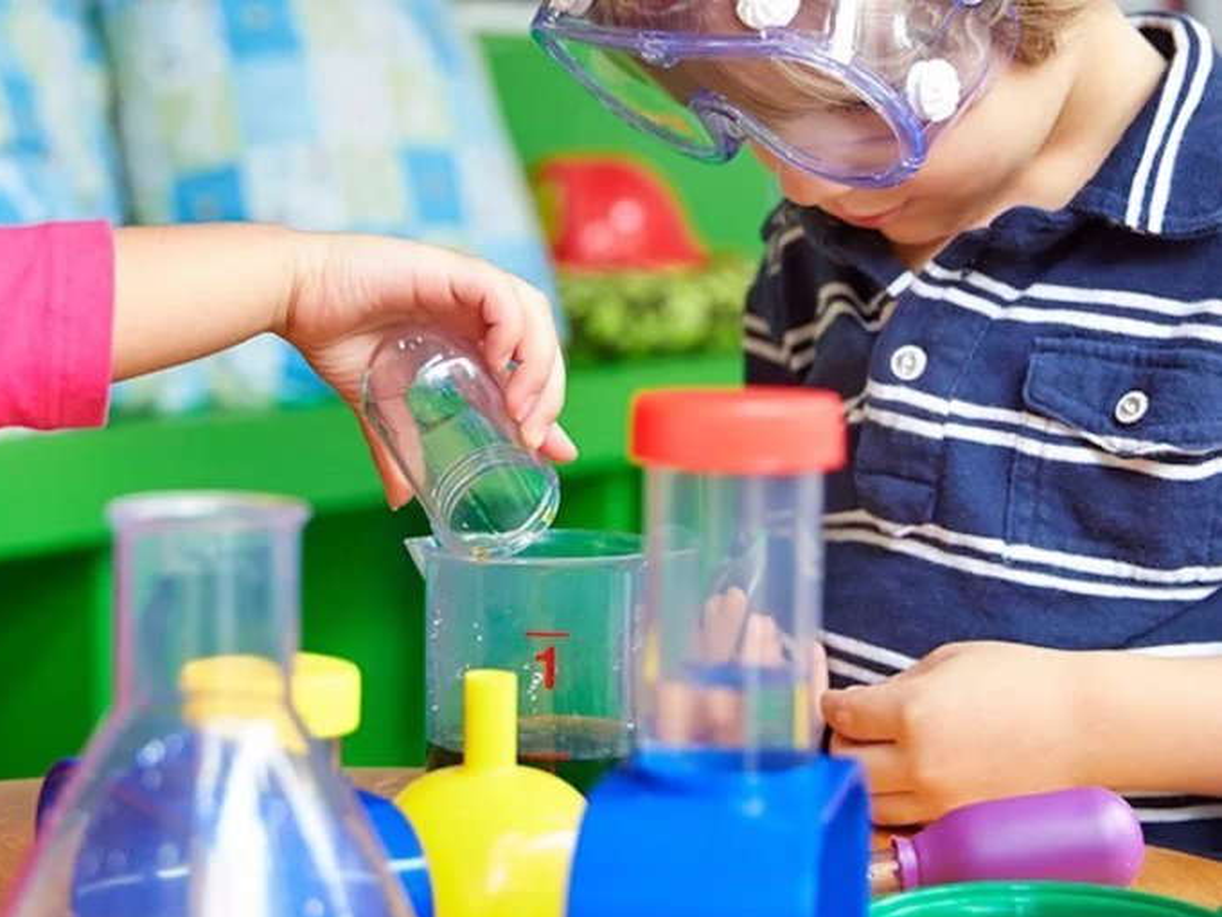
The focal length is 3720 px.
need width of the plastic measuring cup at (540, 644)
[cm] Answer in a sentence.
In reality, the plastic measuring cup at (540, 644) is 7.1 centimeters wide.

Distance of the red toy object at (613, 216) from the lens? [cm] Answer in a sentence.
From the viewpoint of this photo, the red toy object at (613, 216) is 252.7 centimeters away.

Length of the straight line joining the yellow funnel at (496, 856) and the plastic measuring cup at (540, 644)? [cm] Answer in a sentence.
Measured point to point, the yellow funnel at (496, 856) and the plastic measuring cup at (540, 644) are 15.6 centimeters apart.

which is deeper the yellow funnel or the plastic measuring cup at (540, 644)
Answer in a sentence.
Between the yellow funnel and the plastic measuring cup at (540, 644), the one lying at greater depth is the plastic measuring cup.

